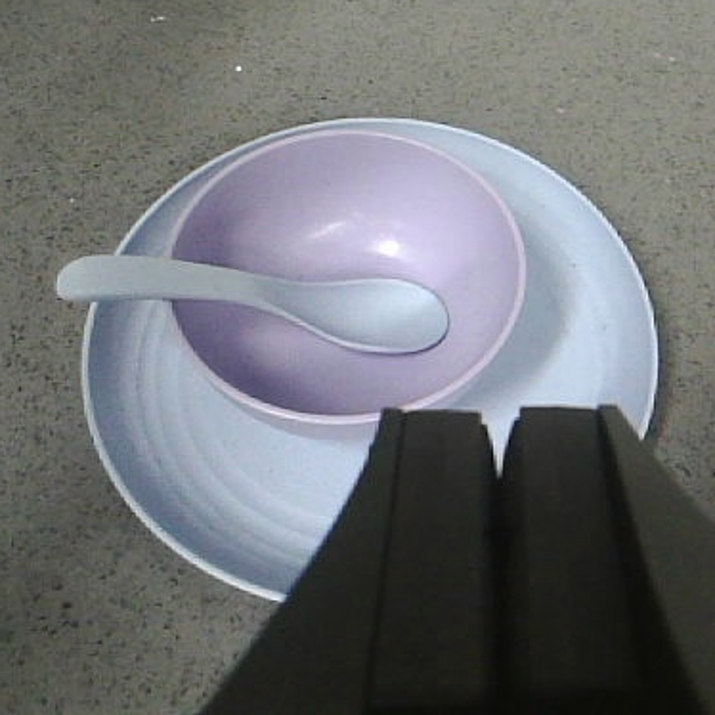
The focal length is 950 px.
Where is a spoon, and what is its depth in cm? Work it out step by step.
Position in the image: (366, 314)
Endpoints: (56, 285), (446, 321)
Span in pixels = √((446 − 56)² + (321 − 285)²) = 392 px
True span ≈ 15.1 cm
Depth = focal length × true span / span in pixels = 950 × 15.1 / 392 = 36.6 cm
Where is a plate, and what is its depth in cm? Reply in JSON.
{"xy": [238, 494], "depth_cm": 35.0}
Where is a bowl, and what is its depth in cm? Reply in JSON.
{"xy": [339, 203], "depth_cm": 40.9}
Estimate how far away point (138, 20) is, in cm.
51.6
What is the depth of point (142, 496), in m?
0.333
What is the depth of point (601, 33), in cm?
55.0
